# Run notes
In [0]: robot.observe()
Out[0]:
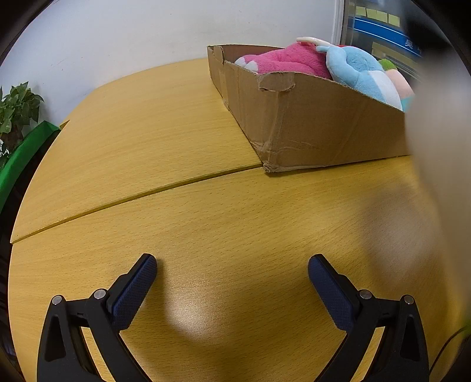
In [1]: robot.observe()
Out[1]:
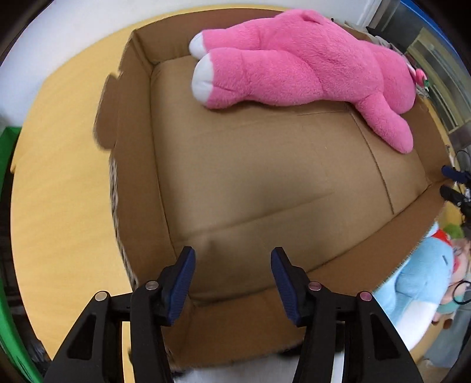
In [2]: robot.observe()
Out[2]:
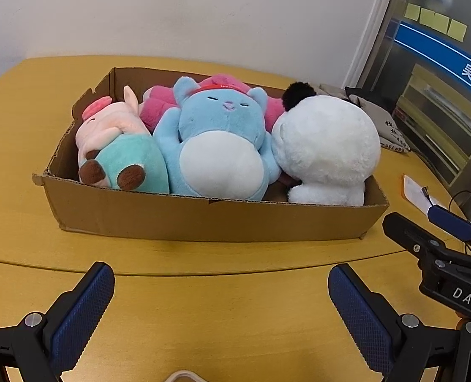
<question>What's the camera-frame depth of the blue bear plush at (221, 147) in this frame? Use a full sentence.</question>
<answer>The z-distance from the camera to the blue bear plush at (221, 147) is 28 cm.</answer>
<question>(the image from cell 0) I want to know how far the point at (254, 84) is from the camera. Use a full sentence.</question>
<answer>From the lens, the point at (254, 84) is about 11 cm away.</answer>
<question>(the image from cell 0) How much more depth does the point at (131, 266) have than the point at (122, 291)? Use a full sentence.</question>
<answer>How much farther the point at (131, 266) is than the point at (122, 291) from the camera: 4 cm.</answer>
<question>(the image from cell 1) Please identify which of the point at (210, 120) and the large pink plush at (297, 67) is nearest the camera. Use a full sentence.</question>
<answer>In the comparison between the point at (210, 120) and the large pink plush at (297, 67), the closer to the camera is the large pink plush at (297, 67).</answer>
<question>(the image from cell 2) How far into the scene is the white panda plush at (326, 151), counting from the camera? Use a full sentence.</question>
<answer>In camera coordinates, the white panda plush at (326, 151) has a depth of 29 cm.</answer>
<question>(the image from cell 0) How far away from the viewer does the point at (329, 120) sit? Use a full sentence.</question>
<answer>The scene depth at the point at (329, 120) is 11 cm.</answer>
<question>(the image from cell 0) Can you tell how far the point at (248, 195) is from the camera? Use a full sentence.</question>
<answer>The point at (248, 195) lies at roughly 14 cm from the camera.</answer>
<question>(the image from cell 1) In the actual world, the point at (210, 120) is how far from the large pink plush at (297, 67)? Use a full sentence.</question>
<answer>The straight-line distance between the point at (210, 120) and the large pink plush at (297, 67) is 11 cm.</answer>
